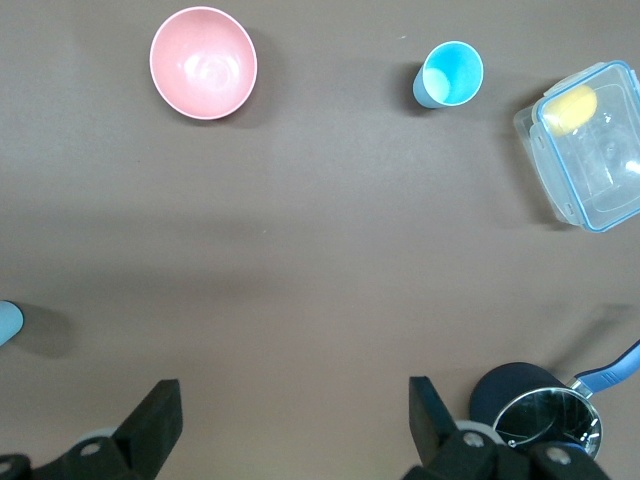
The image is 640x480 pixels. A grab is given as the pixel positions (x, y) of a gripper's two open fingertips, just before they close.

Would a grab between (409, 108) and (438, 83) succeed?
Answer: Yes

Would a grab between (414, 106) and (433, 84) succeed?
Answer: Yes

